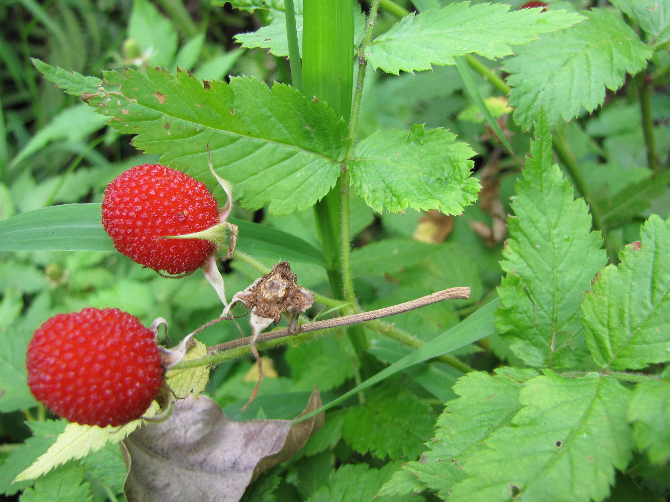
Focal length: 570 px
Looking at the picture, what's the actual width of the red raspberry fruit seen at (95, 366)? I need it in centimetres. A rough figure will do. Approximately 2 centimetres.
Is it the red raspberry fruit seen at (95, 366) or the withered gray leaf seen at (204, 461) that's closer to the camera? The red raspberry fruit.
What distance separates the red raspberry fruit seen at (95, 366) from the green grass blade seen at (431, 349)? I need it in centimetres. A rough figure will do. Approximately 5 centimetres.
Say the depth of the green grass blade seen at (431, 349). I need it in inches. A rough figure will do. Approximately 4 inches.
